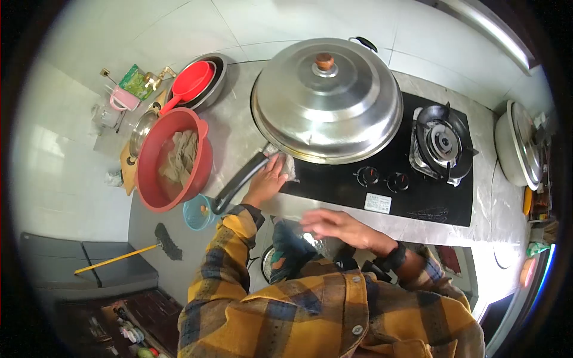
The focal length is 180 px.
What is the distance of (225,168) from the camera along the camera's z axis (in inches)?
24.13

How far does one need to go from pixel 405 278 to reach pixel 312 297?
224 millimetres

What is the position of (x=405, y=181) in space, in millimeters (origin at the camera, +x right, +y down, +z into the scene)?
(347, 17, 439)

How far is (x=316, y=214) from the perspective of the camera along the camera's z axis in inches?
14.42

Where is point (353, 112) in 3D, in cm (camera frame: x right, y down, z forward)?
(13.2, -12.0, 31.5)

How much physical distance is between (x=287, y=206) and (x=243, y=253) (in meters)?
0.218

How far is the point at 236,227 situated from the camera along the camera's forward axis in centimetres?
36.0

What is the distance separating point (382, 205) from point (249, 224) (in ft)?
1.179

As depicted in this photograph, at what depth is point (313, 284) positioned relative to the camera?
8.02 inches

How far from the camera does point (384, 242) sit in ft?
0.919

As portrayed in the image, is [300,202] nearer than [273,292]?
No

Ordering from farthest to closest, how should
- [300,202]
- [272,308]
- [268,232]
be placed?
[268,232] → [300,202] → [272,308]

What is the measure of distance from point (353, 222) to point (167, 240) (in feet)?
6.757

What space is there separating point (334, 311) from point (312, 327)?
0.035 m

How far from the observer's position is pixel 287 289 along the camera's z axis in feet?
0.621

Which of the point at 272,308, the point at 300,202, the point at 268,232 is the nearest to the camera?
the point at 272,308

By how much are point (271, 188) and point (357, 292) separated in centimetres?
33.8

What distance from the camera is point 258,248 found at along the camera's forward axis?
1.380 metres

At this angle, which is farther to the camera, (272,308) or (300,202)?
(300,202)

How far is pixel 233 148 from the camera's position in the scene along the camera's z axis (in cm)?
62.0

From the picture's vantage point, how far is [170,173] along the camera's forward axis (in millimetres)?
632

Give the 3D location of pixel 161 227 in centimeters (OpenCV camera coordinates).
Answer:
(-140.4, 60.0, 167.1)
